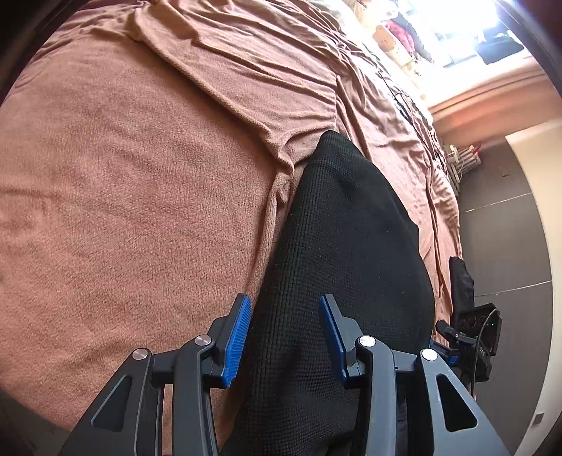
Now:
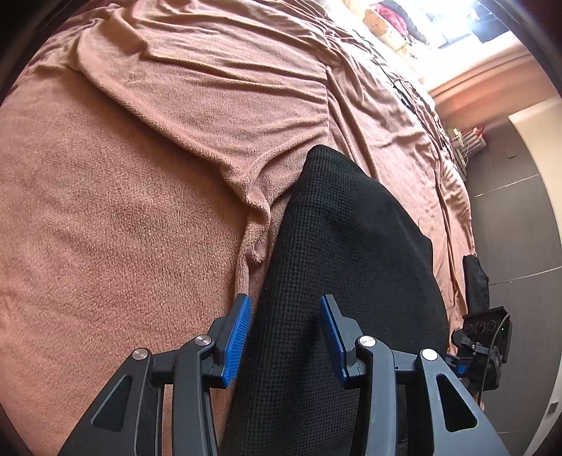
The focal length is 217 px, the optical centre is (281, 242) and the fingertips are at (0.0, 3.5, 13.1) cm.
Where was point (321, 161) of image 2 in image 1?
[332, 141]
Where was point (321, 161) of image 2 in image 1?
[331, 140]
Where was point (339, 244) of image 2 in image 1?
[343, 210]
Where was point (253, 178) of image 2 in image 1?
[283, 143]
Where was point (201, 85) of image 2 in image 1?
[242, 75]
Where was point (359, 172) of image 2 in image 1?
[359, 154]
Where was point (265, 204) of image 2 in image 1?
[290, 162]
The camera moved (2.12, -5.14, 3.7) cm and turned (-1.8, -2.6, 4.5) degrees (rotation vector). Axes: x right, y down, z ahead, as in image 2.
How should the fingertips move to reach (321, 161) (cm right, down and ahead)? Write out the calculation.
Same point in image 1: (332, 141)
Lens distortion: too large to triangulate
Depth by eye ≈ 15.8 cm
Right of the camera ≈ 3.2 cm
Down from the camera ≈ -6.3 cm
Offset = (right, down, depth) - fingertips = (3.2, -6.3, 15.8) - (0.0, 3.5, 13.1) = (3.2, -9.8, 2.7) cm
If I closed now, would that point be between the fingertips? no
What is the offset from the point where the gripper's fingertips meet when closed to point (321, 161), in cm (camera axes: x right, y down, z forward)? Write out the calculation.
Same point in image 1: (331, 140)
Lens distortion: too large to triangulate
Depth by eye ≈ 15.8 cm
Right of the camera ≈ 3.1 cm
Down from the camera ≈ -6.4 cm
Offset = (right, down, depth) - fingertips = (3.1, -6.4, 15.8) - (0.0, 3.5, 13.1) = (3.1, -9.9, 2.7) cm
If I closed now, would that point be between the fingertips? no
